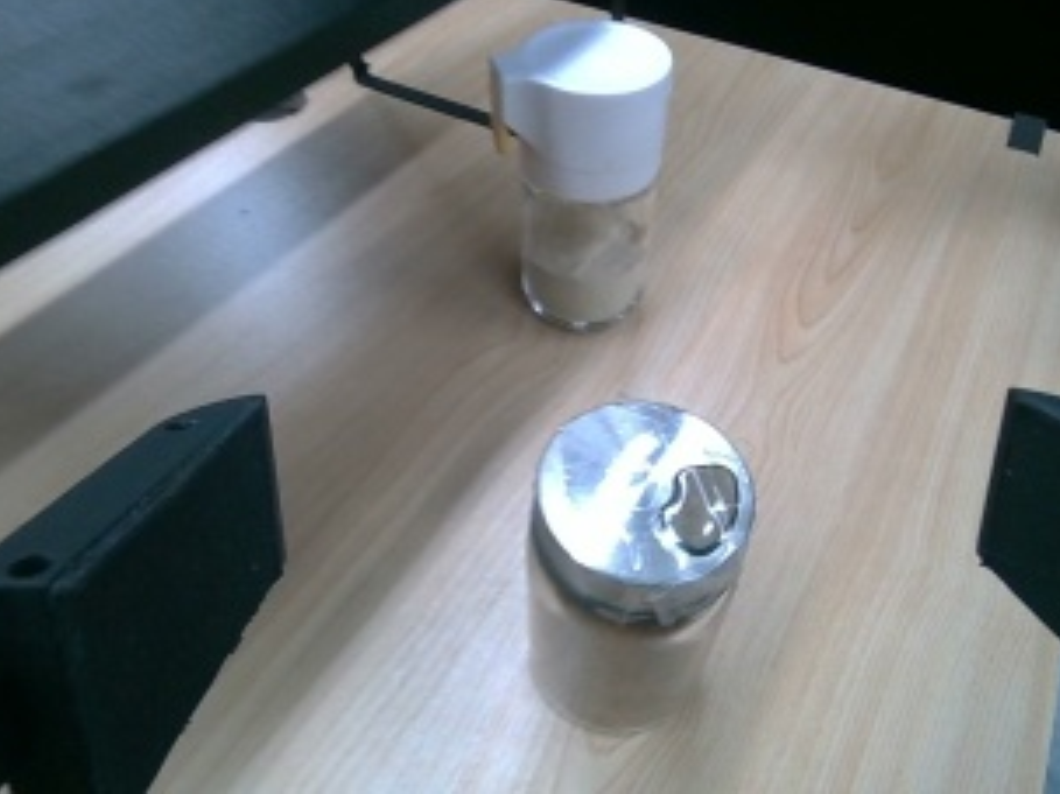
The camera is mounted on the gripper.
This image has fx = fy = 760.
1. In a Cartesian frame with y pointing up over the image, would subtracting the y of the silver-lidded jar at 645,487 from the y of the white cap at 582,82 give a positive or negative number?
positive
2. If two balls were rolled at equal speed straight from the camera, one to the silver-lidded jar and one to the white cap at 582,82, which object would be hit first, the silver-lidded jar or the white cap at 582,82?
the silver-lidded jar
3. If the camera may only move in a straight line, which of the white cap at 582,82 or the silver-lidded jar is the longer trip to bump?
the white cap
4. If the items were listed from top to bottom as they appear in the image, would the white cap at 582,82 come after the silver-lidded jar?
no
